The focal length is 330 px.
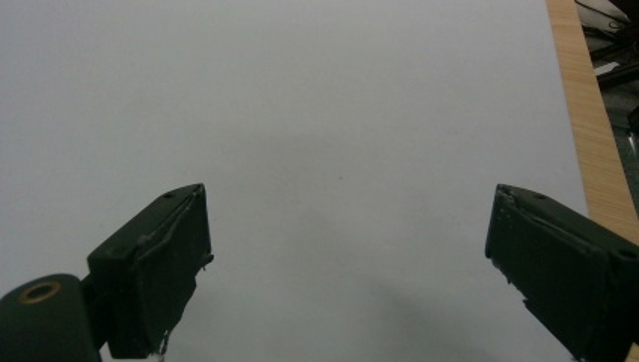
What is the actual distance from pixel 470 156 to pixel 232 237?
12.5 centimetres

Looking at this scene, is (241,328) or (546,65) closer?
(241,328)

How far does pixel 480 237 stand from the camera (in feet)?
0.478

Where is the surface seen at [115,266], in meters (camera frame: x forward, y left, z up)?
(0.059, 0.037, -0.015)

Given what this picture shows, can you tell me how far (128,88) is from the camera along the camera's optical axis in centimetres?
19.2

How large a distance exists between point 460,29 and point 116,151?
0.773ft

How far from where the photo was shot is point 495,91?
0.198 metres

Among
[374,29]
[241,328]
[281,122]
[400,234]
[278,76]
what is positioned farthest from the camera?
[374,29]

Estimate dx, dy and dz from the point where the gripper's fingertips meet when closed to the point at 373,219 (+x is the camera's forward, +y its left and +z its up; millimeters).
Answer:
(37, -16, -11)

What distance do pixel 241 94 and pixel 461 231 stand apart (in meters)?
0.139

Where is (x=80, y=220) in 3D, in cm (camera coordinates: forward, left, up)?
(14.3, 10.4, -1.8)

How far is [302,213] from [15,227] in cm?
12.3

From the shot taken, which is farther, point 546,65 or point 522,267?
point 546,65

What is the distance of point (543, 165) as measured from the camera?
0.167 m

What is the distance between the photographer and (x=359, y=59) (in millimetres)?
213

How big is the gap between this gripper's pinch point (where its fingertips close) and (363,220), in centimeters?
4.0

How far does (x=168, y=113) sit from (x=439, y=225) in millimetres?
153

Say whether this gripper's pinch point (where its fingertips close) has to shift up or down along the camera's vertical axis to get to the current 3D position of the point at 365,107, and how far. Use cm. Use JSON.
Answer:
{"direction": "up", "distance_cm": 4.8}

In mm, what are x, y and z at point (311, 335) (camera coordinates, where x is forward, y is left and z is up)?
(122, 3, -58)

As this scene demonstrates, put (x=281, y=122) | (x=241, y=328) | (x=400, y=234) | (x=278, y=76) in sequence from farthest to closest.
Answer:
(x=278, y=76), (x=281, y=122), (x=400, y=234), (x=241, y=328)

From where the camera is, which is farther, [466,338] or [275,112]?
[275,112]

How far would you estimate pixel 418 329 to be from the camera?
0.407ft

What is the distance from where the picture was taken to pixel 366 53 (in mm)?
217

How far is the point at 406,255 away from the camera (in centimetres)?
14.0

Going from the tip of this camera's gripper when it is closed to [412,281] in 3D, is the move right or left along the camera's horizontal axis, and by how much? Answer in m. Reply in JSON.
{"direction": "right", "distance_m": 0.029}

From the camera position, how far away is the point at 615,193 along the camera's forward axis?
176 millimetres
